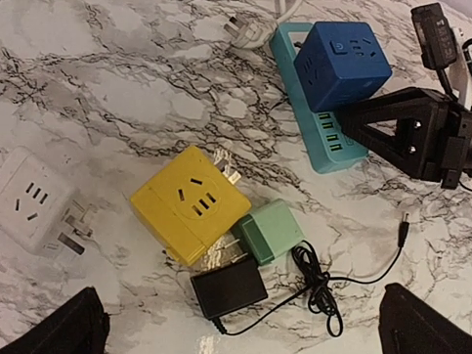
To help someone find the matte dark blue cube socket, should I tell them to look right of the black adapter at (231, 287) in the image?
Yes
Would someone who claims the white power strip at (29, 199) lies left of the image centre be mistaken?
No
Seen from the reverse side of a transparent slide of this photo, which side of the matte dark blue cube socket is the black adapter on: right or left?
Right
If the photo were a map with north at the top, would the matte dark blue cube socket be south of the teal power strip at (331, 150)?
No
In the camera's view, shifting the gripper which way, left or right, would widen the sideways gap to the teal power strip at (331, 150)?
Left
